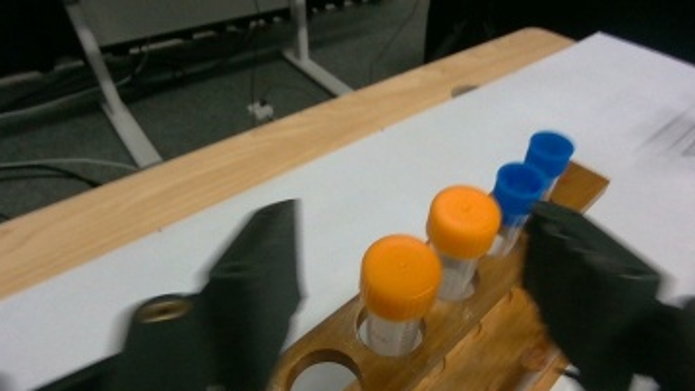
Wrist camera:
The width across the orange cap at column 399, row 279 works out to two centimetres.
Checking the blue cap at column 519, row 180 against the orange cap at column 399, row 279, the farther from the camera turns out to be the blue cap.
